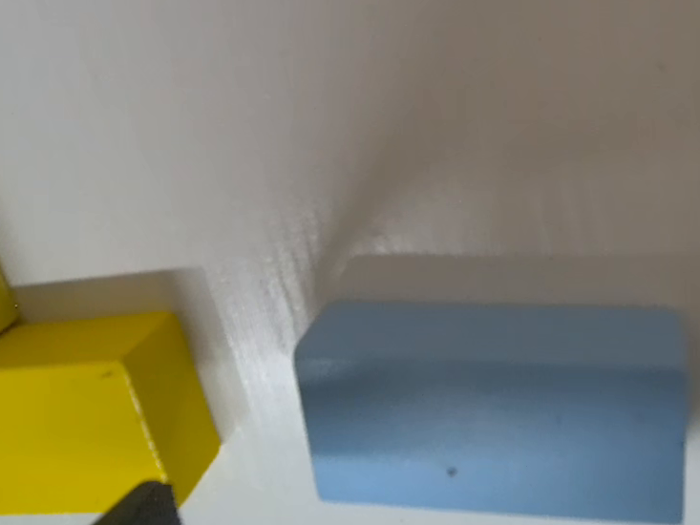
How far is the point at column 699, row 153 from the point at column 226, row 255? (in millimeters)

82 millimetres

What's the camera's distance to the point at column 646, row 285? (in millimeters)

100 millimetres

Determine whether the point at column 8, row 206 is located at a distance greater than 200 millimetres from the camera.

No

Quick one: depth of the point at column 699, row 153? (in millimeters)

88 millimetres

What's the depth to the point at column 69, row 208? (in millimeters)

129 millimetres

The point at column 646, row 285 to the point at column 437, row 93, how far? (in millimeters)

45 millimetres

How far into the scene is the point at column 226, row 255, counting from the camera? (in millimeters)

122 millimetres

